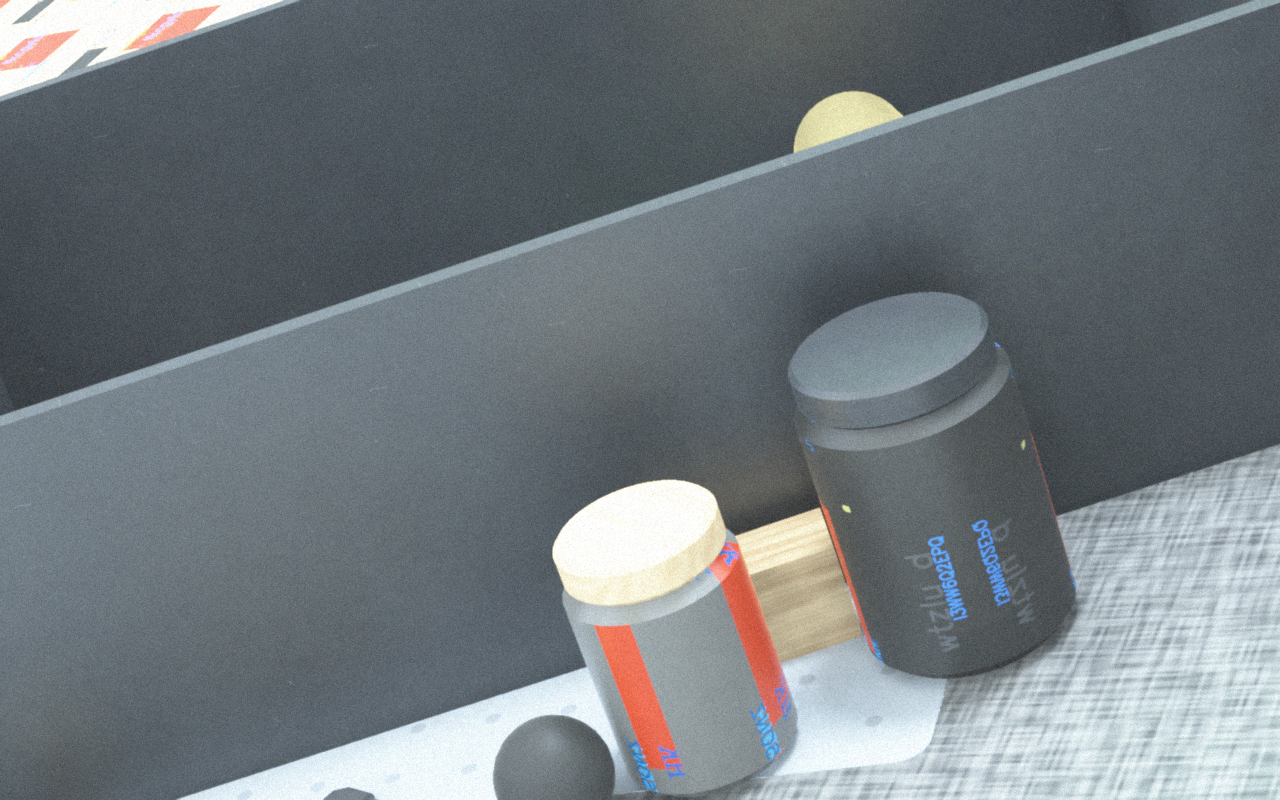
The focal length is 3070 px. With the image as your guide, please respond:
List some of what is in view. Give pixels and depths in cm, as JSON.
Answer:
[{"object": "jar", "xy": [674, 639], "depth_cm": 103.3}]

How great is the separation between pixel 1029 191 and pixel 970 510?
129 millimetres

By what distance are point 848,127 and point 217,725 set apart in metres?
0.398

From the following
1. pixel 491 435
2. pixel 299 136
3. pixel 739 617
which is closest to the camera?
pixel 739 617

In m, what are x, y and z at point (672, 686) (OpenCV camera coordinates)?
(0.011, 0.097, 1.041)

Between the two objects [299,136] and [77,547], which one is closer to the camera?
[77,547]

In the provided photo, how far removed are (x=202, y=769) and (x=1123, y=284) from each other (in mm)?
394

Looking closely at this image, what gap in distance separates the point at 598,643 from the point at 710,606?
0.041 meters

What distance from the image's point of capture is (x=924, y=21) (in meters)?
1.485

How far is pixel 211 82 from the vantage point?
1.468 metres

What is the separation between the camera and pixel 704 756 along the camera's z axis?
1.054m

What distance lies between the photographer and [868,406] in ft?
3.388

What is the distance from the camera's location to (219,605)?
1146mm

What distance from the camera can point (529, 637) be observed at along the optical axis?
1.163 metres

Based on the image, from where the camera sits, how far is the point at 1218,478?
1148 mm

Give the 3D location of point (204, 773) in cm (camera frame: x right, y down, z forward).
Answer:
(-16.7, 14.3, 117.6)

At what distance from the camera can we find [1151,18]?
4.635 ft
